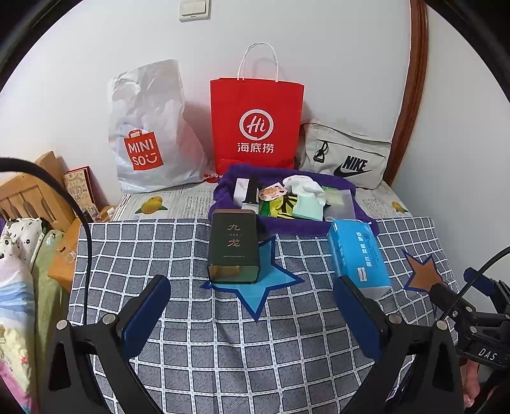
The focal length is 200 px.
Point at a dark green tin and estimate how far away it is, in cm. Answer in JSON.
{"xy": [233, 248], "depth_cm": 29.7}
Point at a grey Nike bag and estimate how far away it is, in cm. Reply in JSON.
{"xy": [346, 158], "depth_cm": 50.7}
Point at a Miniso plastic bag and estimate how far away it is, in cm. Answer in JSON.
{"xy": [147, 134], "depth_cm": 34.9}
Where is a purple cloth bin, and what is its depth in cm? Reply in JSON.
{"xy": [288, 224], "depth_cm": 38.8}
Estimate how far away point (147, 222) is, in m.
0.376
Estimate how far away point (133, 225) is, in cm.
36.7
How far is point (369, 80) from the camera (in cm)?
46.9
